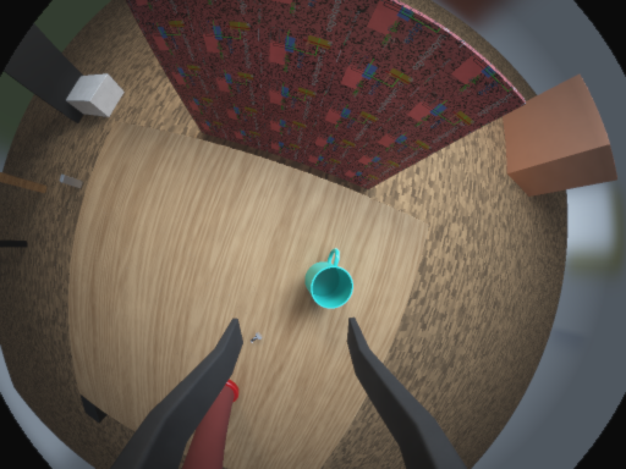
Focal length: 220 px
The spot at (301, 183) from the mug at (329, 282), distance?
1: 25.6 cm
2: 36.1 cm
1
I want to know how far the mug at (329, 282) is from the camera.
1: 53.1 cm
2: 84.6 cm
1
What's the depth to the spot at (438, 297)?
1: 264.4 cm
2: 135.3 cm
2
For this image, determine the depth of the spot at (301, 183).
1: 53.3 cm
2: 31.9 cm
1
What is the direct line distance between the spot at (230, 169) and the spot at (308, 232)?
1: 9.8 cm
2: 15.8 cm
3: 25.5 cm
3
